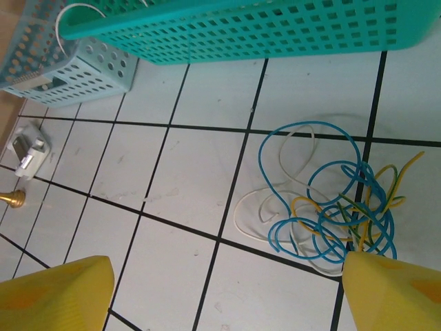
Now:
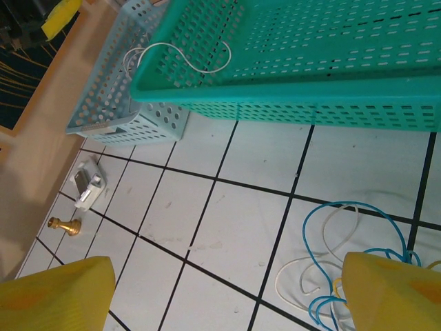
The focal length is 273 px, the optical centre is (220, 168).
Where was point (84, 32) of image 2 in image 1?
out of view
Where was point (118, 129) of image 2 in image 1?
[55, 79]
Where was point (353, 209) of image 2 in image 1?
[309, 136]
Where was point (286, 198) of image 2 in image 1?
[243, 134]
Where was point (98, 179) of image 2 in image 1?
[41, 143]
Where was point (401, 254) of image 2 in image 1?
[356, 172]
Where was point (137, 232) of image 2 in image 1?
[88, 193]
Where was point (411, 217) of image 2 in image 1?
[365, 135]
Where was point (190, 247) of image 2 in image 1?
[145, 198]
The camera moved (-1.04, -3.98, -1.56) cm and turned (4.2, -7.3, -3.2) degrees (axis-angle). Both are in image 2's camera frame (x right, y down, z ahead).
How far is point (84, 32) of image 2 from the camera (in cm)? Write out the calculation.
Match in image 1: out of view, so can't triangulate
Depth by eye ≈ 63.5 cm
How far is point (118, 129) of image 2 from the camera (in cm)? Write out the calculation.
Match in image 1: (55, 79)
Lens distortion: small
Corrected for the turn = (55, 79) rotated by (-4.2, 7.3, 3.2) degrees = (106, 98)
Parallax in y = 98 − 129 = -31 px
Pixels from centre = 98 − 168 = -70 px
Depth = (focal length × move down − pixels from centre × move ahead) / parallax = (273 × (-3.98) − (-70) × (-1.56)) / (-31) = (-1086.54 − 109.2) / (-31) = -1195.74 / (-31) = 38.6 cm
